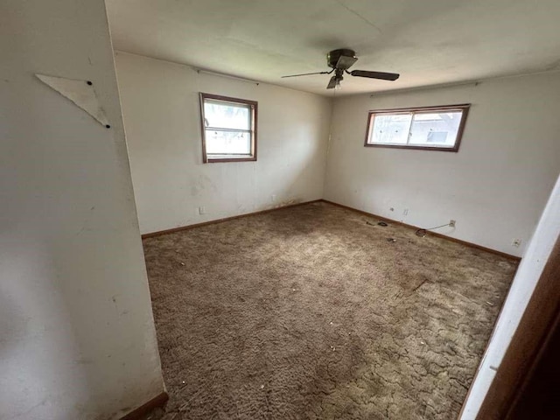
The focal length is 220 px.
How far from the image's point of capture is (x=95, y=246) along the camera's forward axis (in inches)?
33.6

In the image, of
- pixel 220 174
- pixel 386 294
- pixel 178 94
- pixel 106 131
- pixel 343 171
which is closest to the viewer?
pixel 106 131

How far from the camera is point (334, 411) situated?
1.21 m

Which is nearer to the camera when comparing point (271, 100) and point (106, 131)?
point (106, 131)

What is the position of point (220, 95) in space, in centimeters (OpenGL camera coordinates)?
(-90, 172, -332)

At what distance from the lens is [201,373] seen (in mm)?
1382

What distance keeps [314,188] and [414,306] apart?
137 inches

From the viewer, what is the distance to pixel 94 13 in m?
0.69

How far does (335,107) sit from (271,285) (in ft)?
13.5

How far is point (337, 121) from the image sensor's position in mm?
4773

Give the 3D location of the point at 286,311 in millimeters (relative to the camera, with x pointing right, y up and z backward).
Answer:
(56, -877, -1901)

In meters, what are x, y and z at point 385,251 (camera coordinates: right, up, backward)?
(1.45, -0.57, -3.03)

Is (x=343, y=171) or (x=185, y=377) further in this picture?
(x=343, y=171)

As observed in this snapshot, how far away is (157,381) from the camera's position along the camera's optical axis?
46.5 inches

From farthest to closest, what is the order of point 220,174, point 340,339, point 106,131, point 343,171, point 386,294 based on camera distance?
point 343,171 > point 220,174 > point 386,294 > point 340,339 > point 106,131

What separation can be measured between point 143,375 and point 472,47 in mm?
3471

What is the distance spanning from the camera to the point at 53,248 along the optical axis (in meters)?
0.78

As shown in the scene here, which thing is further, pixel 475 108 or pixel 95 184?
pixel 475 108

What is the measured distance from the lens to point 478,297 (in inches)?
87.1

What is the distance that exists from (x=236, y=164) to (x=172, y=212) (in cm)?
127

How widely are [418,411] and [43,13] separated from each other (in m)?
2.30

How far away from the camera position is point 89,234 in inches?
32.7

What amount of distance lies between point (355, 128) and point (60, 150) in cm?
459
